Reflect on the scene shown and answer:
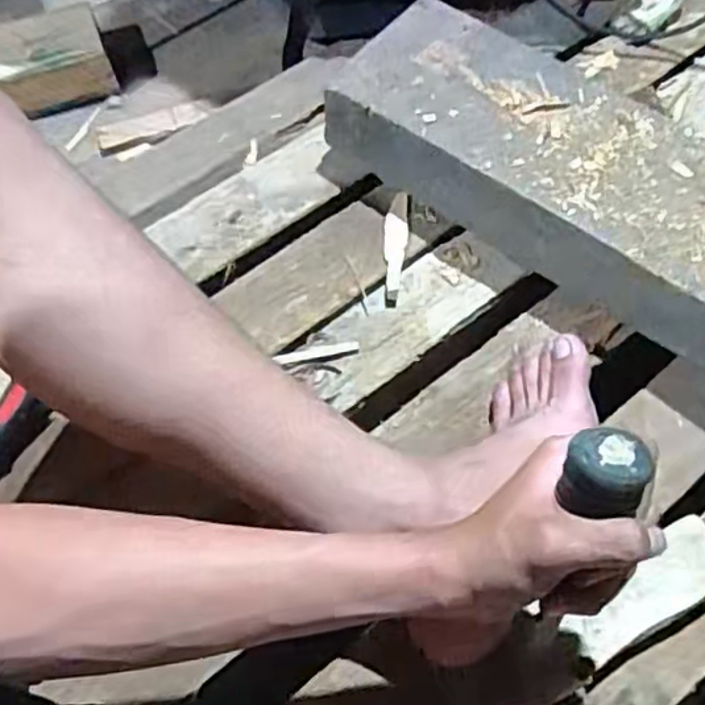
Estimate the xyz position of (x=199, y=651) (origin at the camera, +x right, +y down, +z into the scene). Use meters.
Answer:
(-0.068, 0.135, 0.367)

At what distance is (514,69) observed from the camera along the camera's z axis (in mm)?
625

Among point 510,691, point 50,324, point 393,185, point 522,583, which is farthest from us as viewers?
point 393,185

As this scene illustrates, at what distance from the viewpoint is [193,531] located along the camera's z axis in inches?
14.70

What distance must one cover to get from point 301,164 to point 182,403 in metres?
0.343

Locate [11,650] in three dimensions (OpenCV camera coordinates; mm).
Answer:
(-141, 123, 340)

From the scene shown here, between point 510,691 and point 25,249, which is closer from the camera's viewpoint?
point 25,249

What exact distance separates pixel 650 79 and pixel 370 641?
1.856 ft

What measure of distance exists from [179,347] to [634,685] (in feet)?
1.118

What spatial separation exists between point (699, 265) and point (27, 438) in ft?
1.608

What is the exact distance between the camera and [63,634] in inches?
13.56

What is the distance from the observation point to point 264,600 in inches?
14.32

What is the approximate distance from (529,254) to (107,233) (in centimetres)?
33.5

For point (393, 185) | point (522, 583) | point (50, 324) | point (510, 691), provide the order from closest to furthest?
point (522, 583)
point (50, 324)
point (510, 691)
point (393, 185)

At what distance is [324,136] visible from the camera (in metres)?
0.680

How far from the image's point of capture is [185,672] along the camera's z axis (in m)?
0.498

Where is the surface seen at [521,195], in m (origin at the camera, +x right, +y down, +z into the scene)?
(0.122, -0.114, 0.562)

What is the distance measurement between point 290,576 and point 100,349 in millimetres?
143

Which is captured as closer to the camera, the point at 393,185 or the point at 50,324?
the point at 50,324

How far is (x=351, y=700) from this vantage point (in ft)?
1.620

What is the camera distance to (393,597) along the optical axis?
1.215 feet

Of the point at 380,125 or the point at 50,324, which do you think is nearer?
the point at 50,324

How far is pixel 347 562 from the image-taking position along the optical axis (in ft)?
1.221
